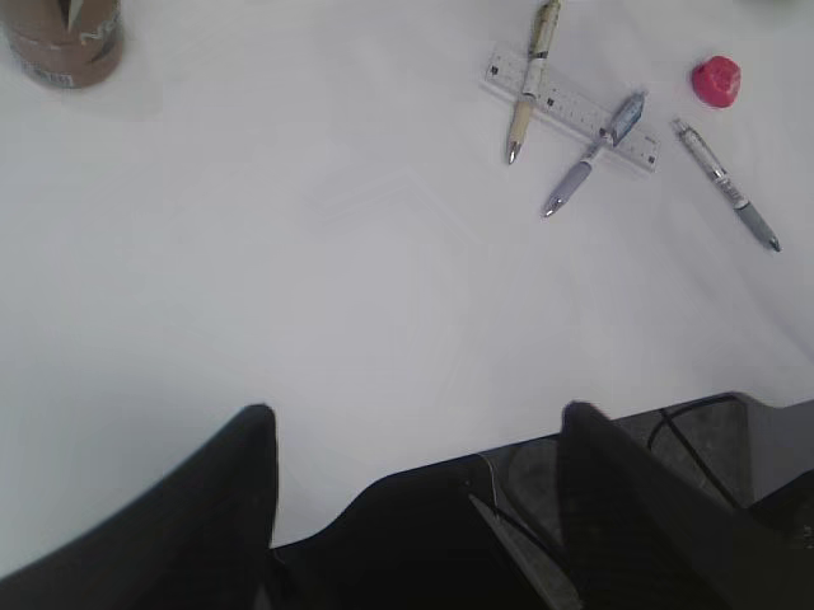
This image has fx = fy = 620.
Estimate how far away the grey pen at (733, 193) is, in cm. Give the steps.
Physical size ≈ 15.0 cm
Endpoints: (677, 119), (777, 251)
Size in pixels = √((777 - 677)² + (251 - 119)²) = 166 px
Distance from the camera = focal length · physical size / size in pixels = 620 · 15.0 / 166 = 56.0 cm
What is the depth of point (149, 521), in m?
0.08
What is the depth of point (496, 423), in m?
0.44
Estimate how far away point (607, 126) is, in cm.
51.0
